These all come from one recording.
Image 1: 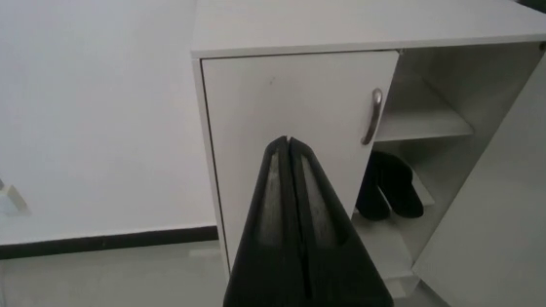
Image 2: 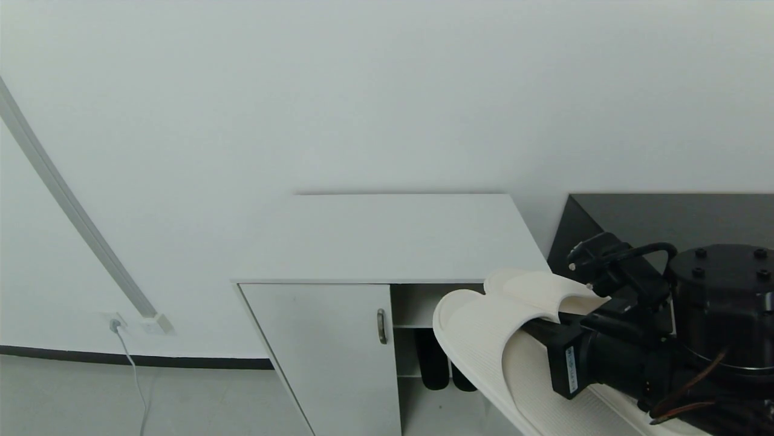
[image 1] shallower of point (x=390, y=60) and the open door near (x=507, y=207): point (x=390, y=60)
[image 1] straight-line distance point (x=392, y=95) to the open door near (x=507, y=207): 32.0 cm
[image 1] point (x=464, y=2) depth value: 55.0 cm
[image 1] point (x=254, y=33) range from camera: 41.0 cm
